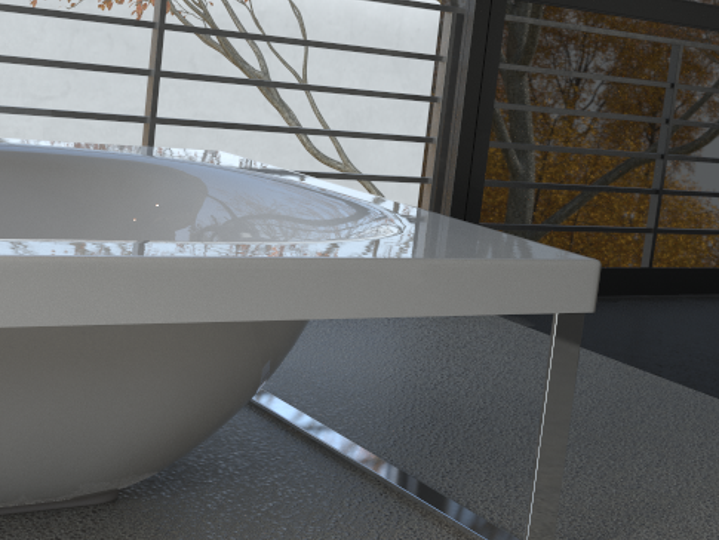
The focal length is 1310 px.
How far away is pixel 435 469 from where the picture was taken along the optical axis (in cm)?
255

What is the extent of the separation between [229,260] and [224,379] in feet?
1.32

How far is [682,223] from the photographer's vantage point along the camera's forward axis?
11.3 feet

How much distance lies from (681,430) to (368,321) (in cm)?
111

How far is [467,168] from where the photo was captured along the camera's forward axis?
423 cm

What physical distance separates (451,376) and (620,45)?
3.57ft

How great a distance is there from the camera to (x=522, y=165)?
4011 mm

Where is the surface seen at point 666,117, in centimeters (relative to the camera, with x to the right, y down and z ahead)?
(83, -41, 350)

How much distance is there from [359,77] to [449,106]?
8.06ft

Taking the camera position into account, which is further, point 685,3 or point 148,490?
point 685,3

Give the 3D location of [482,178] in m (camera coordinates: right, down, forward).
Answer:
(0.39, -0.29, 4.18)

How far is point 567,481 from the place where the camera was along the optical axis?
101 inches

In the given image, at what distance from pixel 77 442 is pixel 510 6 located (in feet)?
8.24

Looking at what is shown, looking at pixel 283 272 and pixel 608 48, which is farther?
pixel 608 48

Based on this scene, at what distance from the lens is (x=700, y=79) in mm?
3393

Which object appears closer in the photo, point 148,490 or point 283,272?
point 283,272

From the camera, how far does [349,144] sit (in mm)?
5895

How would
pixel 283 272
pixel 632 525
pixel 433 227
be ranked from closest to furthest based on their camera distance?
1. pixel 283 272
2. pixel 433 227
3. pixel 632 525

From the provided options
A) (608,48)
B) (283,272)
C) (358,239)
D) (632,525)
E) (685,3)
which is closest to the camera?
(283,272)

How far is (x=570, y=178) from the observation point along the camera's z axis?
12.6 ft

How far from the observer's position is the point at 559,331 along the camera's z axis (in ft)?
6.60

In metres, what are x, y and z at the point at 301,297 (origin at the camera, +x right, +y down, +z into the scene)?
(-0.08, 0.04, 1.75)

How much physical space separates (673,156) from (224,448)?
5.18ft
